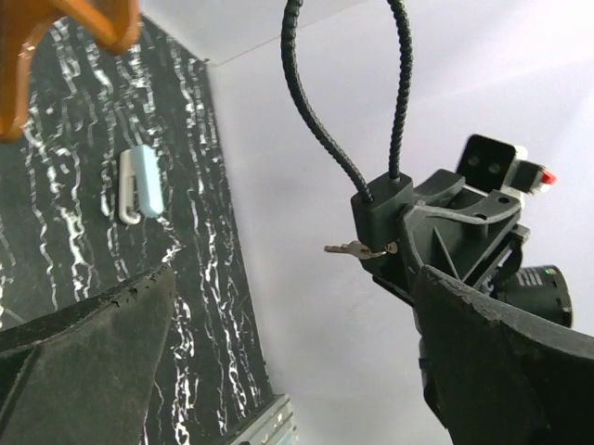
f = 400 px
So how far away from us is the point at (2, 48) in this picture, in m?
0.391 metres
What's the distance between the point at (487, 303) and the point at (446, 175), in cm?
21.4 centimetres
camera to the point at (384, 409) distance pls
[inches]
29.3 inches
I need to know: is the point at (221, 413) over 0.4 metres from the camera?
yes
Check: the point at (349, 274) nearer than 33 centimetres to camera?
no
